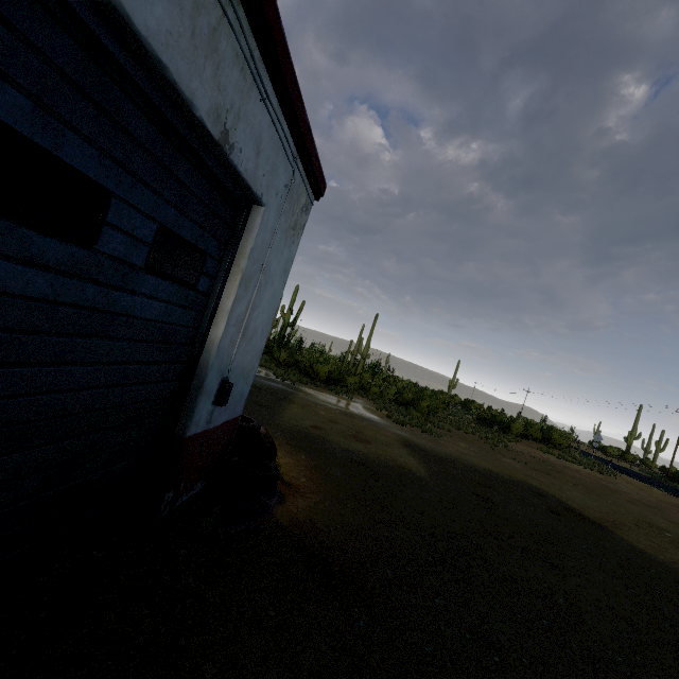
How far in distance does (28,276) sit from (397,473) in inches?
312

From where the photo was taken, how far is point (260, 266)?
12.2ft

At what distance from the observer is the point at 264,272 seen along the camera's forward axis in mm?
3873

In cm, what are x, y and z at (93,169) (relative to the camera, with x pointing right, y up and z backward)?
(-127, 88, -175)

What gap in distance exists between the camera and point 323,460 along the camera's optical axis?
23.7 feet

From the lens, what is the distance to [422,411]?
2305 centimetres

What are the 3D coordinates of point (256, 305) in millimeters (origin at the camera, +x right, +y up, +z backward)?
(-966, 400, -3938)

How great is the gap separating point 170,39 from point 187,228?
1.14 m

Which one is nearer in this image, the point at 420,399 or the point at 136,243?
the point at 136,243

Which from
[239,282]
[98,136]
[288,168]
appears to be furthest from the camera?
[288,168]

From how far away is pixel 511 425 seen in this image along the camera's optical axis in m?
29.5

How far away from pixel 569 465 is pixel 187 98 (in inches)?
1094

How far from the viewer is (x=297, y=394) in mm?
16219

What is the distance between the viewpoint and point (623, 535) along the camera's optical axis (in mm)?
9406

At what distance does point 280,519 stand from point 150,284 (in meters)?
3.21

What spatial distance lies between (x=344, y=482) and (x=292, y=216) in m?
4.75

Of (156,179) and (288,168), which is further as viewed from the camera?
(288,168)

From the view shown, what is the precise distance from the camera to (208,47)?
201cm

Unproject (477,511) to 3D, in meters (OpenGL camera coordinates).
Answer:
(3.02, -3.76, -7.40)

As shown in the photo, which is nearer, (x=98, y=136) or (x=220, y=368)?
(x=98, y=136)

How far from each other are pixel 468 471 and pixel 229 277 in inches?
418

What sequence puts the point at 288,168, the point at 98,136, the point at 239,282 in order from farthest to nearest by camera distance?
the point at 288,168
the point at 239,282
the point at 98,136

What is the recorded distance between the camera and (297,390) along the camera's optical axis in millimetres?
17531
